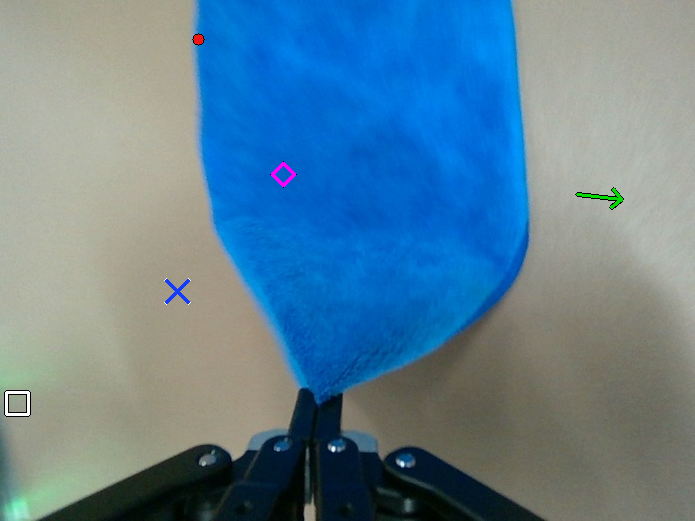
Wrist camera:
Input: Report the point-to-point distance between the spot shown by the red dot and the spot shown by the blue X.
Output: 18.4 cm
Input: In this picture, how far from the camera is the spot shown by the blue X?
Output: 32.7 cm
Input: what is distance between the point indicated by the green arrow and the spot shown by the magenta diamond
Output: 18.4 cm
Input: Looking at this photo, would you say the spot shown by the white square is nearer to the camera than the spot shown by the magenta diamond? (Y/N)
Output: N
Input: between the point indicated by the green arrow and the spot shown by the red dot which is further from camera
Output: the spot shown by the red dot
